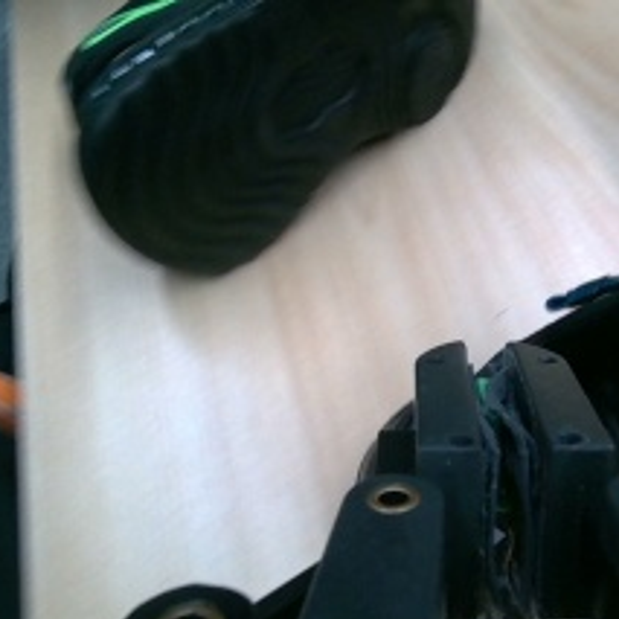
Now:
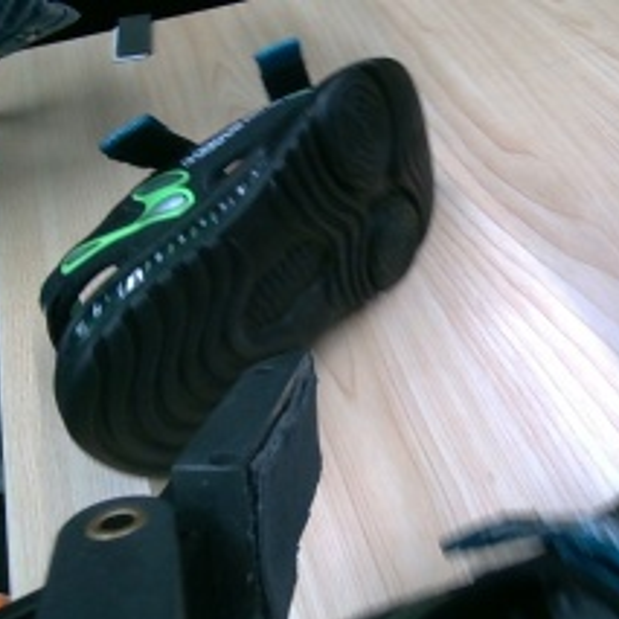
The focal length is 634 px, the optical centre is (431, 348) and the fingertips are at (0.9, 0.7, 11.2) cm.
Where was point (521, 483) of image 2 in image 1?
[532, 319]
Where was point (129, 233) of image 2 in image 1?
[158, 8]
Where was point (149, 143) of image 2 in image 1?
out of view
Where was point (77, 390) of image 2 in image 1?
[97, 149]
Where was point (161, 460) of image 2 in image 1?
[176, 248]
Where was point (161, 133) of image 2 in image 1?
out of view
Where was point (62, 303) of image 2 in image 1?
[83, 75]
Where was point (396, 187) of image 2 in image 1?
[439, 8]
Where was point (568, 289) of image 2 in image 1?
[604, 146]
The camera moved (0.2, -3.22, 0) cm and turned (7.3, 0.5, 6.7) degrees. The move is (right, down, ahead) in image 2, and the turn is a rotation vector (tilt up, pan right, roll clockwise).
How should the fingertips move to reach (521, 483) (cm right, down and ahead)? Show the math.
Match in image 1: (532, 319)
Lens distortion: small
Without the rotation = (532, 319) rotated by (-7.3, -0.5, -6.7) degrees = (527, 388)
Disparity in y = 388 - 483 = -95 px
Pixels from centre = 388 - 348 = 40 px
Depth = (focal length * move down - pixels from centre * move ahead) / disparity = (634 * (-3.22) - 40 * 0) / (-95) = (-2041.48 - 0) / (-95) = -2041.48 / (-95) = 21.5 cm
Right of the camera = (x - centre x) * depth / focal length = (521 - 431) * 21.5 / 634 = 3.1 cm
Down from the camera = (y - centre y) * depth / focal length = (483 - 348) * 21.5 / 634 = 4.6 cm
From the fingertips = (right, down, depth) - fingertips = (3.1, 4.6, 21.5) - (0.9, 0.7, 11.2) = (2.2, 3.9, 10.3) cm
Between the fingers? no
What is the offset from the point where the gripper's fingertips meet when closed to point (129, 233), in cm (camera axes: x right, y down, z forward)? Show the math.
Match in image 1: (158, 8)
Lens distortion: small
Without the rotation = (158, 8) rotated by (-7.3, -0.5, -6.7) degrees = (135, 137)
Disparity in y = 137 - 233 = -96 px
Pixels from centre = 137 - 348 = -211 px
Depth = (focal length * move down - pixels from centre * move ahead) / disparity = (634 * (-3.22) - (-211) * 0) / (-96) = (-2041.48 - 0) / (-96) = -2041.48 / (-96) = 21.3 cm
Right of the camera = (x - centre x) * depth / focal length = (129 - 431) * 21.3 / 634 = -10.1 cm
Down from the camera = (y - centre y) * depth / focal length = (233 - 348) * 21.3 / 634 = -3.9 cm
From the fingertips = (right, down, depth) - fingertips = (-10.1, -3.9, 21.3) - (0.9, 0.7, 11.2) = (-11.0, -4.6, 10.1) cm
Between the fingers? no
